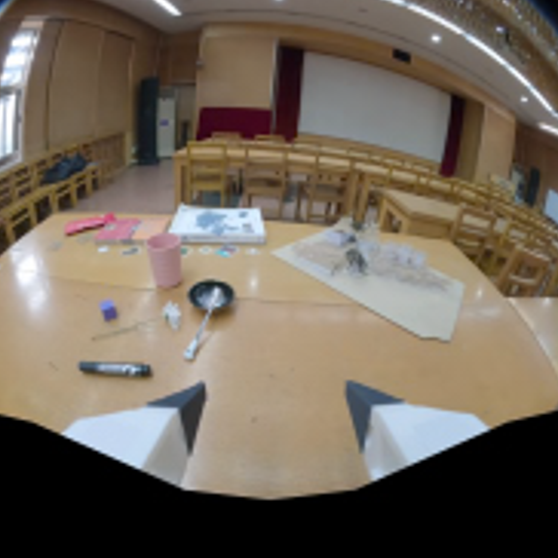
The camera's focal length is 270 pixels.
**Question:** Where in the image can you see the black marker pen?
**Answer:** (114, 369)

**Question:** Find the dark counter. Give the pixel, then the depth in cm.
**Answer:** can't see any dark counter

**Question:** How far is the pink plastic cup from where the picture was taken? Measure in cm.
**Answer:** 52.0cm

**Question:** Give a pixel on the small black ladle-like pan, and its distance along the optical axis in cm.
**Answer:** (210, 298), 52.8cm

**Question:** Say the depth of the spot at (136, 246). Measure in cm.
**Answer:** 69.0cm

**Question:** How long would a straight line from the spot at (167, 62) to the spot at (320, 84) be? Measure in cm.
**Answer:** 385.9cm

